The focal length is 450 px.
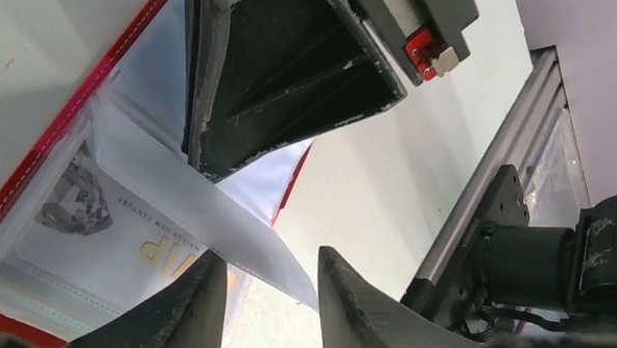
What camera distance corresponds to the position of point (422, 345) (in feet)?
0.228

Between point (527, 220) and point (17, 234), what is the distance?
16.95 inches

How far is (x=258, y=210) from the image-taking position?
0.673ft

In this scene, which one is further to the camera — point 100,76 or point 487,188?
point 487,188

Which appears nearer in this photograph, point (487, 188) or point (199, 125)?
point (199, 125)

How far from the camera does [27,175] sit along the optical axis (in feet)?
0.467

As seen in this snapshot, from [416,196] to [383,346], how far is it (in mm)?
260

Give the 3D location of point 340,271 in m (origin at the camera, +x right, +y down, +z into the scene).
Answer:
(0.008, 0.025, 0.116)

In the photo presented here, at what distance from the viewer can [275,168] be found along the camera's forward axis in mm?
216

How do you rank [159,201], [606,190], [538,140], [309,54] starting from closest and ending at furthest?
[309,54], [159,201], [538,140], [606,190]

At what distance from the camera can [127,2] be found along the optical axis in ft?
0.569

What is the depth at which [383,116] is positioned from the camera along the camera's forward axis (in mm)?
297

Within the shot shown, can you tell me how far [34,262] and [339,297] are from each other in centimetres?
10.7

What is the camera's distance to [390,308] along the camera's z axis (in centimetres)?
9.2

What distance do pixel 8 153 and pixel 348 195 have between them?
176 mm

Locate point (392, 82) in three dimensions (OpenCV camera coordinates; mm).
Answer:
(24, -27, 137)

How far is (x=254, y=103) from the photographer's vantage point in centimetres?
14.3

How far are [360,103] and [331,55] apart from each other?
0.82 inches

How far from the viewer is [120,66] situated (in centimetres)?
16.5

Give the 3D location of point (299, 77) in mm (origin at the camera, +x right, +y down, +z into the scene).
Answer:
(-3, -29, 136)

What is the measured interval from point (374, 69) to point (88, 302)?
127 mm

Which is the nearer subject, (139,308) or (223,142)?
(139,308)

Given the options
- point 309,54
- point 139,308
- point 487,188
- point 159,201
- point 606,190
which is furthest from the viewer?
point 606,190
